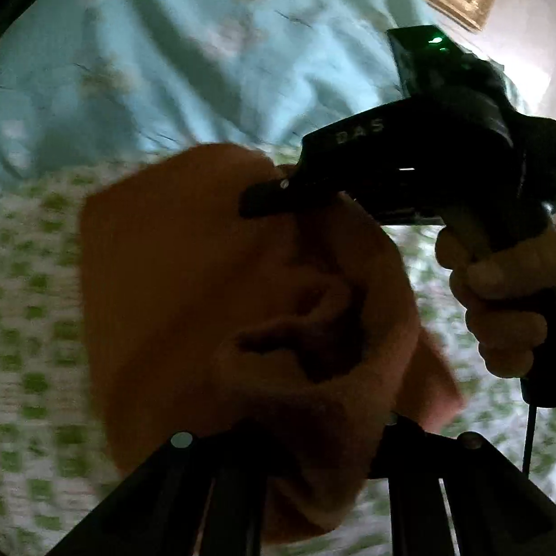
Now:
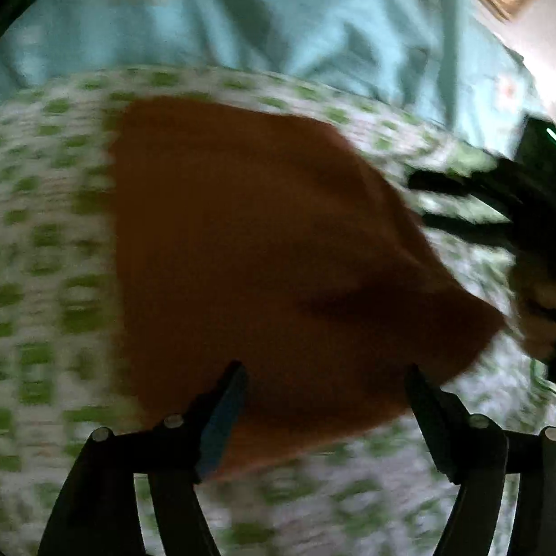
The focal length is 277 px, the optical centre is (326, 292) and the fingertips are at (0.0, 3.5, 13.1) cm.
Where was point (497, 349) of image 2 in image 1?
[509, 386]
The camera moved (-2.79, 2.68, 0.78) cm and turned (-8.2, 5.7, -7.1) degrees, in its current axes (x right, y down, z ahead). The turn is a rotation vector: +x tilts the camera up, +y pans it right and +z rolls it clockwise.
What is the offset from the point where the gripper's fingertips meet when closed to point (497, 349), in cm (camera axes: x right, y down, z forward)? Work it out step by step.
Same point in image 1: (509, 386)
Lens distortion: too large to triangulate
Depth ~ 27.4 cm
Right of the camera ~ 19.9 cm
Down from the camera ~ 6.6 cm
Offset = (right, down, depth) - fingertips = (19.9, 6.6, 27.4) - (0.0, 3.5, 13.1) = (19.9, 3.1, 14.3) cm
Between the fingers? no
